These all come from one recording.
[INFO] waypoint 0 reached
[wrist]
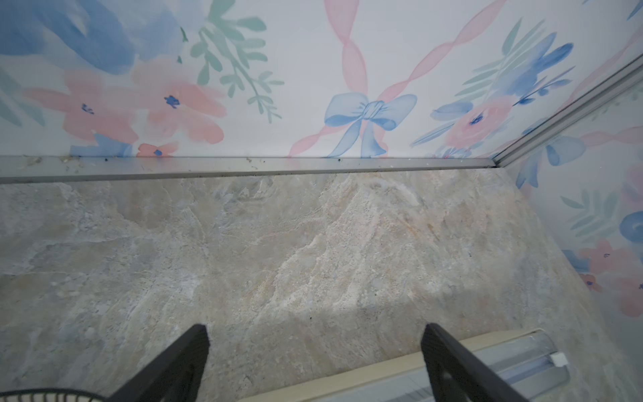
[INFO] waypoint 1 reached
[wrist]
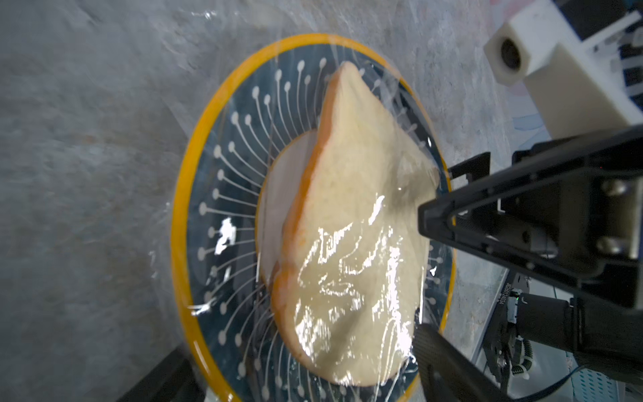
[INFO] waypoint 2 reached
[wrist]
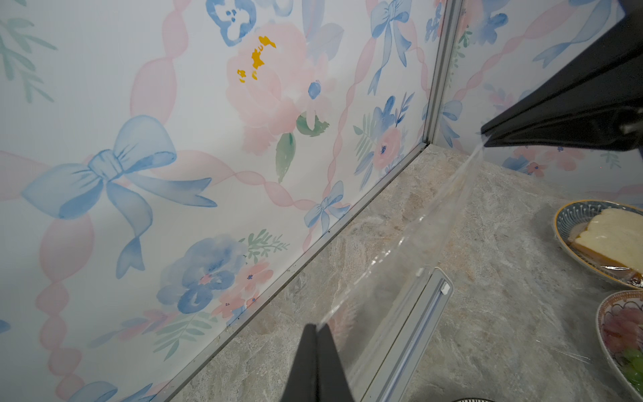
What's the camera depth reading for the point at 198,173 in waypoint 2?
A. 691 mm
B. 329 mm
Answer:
B.
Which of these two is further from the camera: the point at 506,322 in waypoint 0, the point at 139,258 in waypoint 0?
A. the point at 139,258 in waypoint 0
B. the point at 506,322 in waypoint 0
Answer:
B.
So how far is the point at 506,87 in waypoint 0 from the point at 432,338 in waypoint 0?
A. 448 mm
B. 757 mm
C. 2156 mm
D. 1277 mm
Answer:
A.
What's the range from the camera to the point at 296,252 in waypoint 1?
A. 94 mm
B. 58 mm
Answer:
A.
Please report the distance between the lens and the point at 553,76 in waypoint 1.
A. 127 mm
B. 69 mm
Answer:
A.
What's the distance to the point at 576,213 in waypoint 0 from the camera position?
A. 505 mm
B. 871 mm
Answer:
A.
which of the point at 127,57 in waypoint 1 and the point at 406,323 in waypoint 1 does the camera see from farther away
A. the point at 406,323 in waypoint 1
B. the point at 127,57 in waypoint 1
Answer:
A.
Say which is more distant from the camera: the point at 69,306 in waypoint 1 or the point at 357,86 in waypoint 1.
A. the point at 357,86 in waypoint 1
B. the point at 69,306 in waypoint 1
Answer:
A.
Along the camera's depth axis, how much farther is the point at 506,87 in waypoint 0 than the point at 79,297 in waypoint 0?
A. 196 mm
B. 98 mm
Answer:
A.
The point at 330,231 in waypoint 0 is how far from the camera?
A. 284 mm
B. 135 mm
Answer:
A.
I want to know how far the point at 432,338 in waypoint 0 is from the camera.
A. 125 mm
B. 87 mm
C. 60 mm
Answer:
B.
